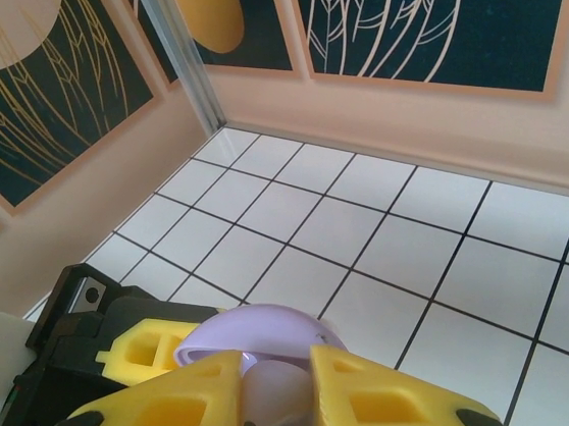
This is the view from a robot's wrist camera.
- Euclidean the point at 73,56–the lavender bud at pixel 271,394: 27 inches
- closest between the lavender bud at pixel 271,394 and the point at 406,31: The lavender bud at pixel 271,394
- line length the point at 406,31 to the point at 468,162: 8 inches
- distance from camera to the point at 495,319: 16 inches
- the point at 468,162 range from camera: 23 inches
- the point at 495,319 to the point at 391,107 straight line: 13 inches
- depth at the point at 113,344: 5 inches
